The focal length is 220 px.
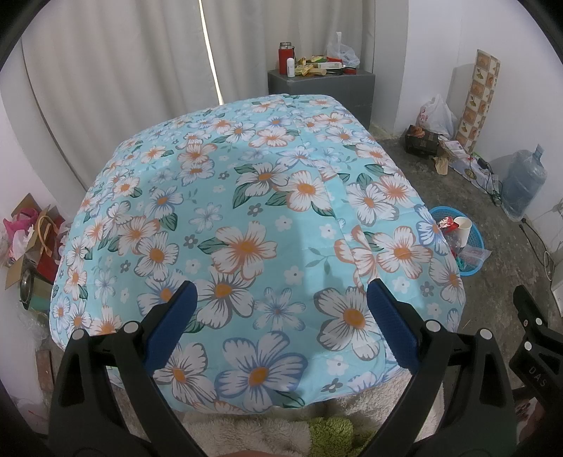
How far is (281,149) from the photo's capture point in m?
0.326

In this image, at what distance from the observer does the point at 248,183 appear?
0.277m

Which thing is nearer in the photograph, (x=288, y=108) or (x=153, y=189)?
(x=153, y=189)

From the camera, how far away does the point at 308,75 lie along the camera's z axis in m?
0.909

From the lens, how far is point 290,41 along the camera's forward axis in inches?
36.56

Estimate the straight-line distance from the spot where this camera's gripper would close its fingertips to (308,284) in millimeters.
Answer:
66

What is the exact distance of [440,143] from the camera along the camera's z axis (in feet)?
3.189

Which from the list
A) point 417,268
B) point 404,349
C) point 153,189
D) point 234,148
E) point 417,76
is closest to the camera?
point 404,349

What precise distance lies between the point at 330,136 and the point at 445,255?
27.3 centimetres

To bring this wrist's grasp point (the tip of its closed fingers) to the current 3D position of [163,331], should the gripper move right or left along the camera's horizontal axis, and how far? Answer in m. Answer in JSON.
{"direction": "left", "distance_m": 0.046}

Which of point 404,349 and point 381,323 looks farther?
point 381,323

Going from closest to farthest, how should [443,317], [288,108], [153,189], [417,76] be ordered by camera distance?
1. [443,317]
2. [153,189]
3. [288,108]
4. [417,76]

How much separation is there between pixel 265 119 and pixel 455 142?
1.314 m

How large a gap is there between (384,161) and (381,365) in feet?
0.945

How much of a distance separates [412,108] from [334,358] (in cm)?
148.8

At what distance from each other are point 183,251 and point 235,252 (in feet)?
0.209

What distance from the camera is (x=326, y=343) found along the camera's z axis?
0.500 feet

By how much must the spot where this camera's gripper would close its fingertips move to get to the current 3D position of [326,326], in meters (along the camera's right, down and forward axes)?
(0.036, 0.049, 0.032)

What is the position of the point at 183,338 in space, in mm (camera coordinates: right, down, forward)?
(-91, 104, 164)

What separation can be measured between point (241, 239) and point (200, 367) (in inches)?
5.38

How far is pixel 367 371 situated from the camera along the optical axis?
5.39 inches

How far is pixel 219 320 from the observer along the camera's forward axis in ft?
0.574

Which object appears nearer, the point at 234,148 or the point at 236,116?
the point at 234,148

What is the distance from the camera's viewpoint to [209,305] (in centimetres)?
18.5

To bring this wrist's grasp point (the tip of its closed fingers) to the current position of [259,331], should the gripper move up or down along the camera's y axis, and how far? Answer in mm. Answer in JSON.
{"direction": "down", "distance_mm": 55}

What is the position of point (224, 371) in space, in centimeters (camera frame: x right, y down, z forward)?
(-4.8, 12.1, 14.3)

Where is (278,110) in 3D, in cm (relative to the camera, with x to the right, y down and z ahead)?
(-0.8, -24.5, 42.0)
